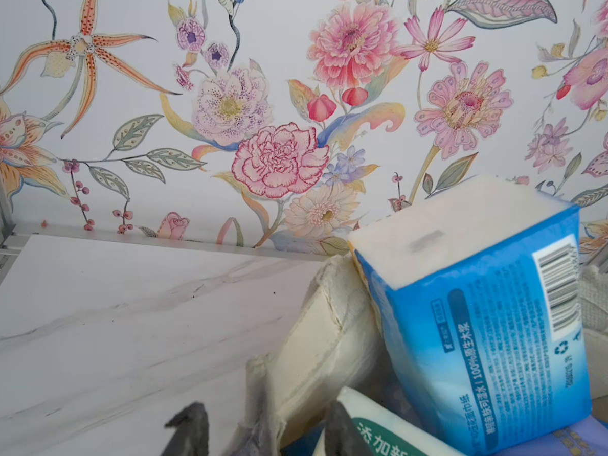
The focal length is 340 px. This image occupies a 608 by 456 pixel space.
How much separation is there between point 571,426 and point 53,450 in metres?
0.429

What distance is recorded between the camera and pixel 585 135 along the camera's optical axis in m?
0.651

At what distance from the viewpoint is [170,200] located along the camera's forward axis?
56.4 cm

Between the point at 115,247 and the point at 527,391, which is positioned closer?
the point at 527,391

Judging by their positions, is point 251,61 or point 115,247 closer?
point 251,61

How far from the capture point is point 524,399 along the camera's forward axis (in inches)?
7.22

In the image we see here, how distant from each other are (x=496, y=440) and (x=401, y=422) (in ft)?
0.216

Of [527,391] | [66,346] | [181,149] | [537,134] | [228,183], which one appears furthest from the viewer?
[537,134]

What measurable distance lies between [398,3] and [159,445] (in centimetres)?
57.8

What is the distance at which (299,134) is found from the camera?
548mm

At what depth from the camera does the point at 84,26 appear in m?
0.398

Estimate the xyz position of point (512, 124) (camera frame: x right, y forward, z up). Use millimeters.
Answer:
(342, 614, 161)

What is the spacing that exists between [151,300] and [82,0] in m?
0.369

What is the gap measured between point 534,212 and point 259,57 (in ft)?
1.328

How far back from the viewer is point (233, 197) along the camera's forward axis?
58.6 centimetres

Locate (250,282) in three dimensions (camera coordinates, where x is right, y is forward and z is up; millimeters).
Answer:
(-92, 562, -84)

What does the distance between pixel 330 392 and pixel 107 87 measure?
0.464m

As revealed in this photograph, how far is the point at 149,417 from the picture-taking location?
0.372 metres

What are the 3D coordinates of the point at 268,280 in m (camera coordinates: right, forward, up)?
(-0.063, 0.576, -0.082)

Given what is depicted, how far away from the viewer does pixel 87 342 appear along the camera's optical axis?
40.9 cm

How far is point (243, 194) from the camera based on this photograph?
58.7 centimetres

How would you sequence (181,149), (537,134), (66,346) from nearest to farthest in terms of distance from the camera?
(66,346) < (181,149) < (537,134)

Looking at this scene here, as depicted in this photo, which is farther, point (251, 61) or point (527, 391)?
point (251, 61)
